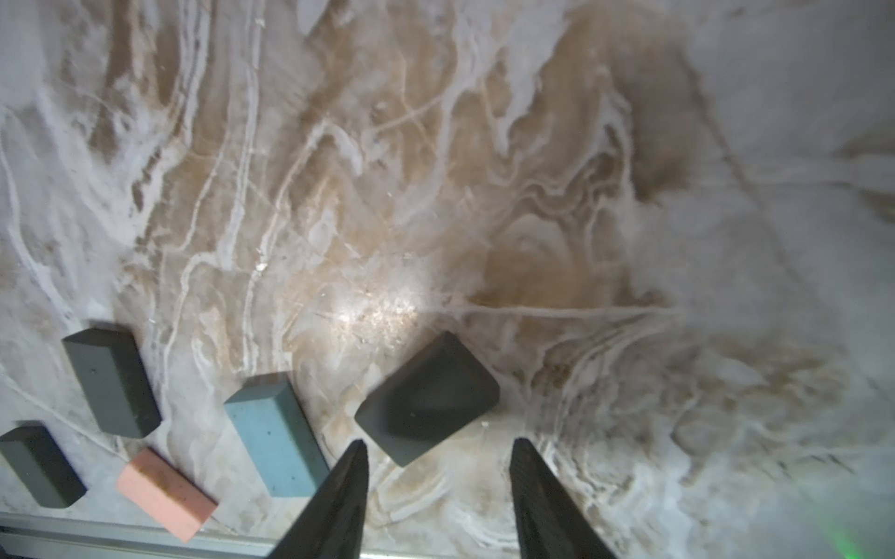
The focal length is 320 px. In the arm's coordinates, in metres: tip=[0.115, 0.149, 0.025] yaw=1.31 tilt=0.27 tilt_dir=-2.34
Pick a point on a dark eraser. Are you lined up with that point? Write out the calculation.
Dark eraser: pixel (428, 397)
Spot straight below the gripper: (448, 437)
Gap right in the image ≈ -0.007 m
Gap up in the image ≈ 0.014 m
Image right, in the arm's axes = (cos(yaw), sin(yaw)) = (cos(1.31), sin(1.31)) = (0.258, 0.966)
Image up, in the arm's axes = (-sin(yaw), cos(yaw)) = (-0.966, 0.258)
Move = gap right × image right + gap up × image up = -0.007 × (0.258, 0.966) + 0.014 × (-0.966, 0.258) = (-0.015, -0.003) m
New position = tip + move = (0.115, 0.149) + (-0.015, -0.003) = (0.100, 0.146) m
Distance to move = √((-0.015)² + (-0.003)²) = 0.015 m
Lined up (within 0.02 m)? 0.015 < 0.02, so yes
